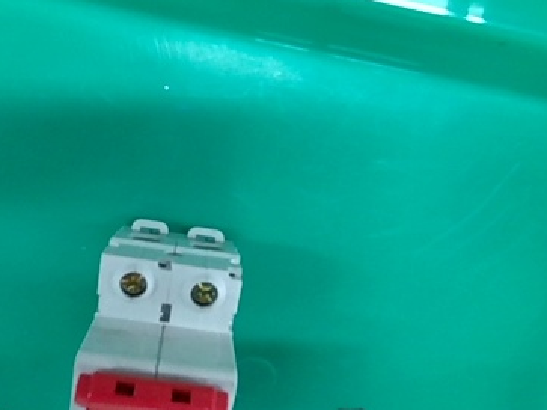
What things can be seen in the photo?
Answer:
A circuit breaker and a green tray
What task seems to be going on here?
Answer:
Picking up a circuit breaker
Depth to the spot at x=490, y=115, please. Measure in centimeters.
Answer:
18.8 cm.
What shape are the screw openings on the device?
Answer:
Round
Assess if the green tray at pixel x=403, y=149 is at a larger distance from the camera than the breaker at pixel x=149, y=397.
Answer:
Yes.
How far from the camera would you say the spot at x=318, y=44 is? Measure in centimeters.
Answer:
17.6 cm.
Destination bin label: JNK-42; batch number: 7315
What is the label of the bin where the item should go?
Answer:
JNK-42
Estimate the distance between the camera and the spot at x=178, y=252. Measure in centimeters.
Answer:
15.3 cm.
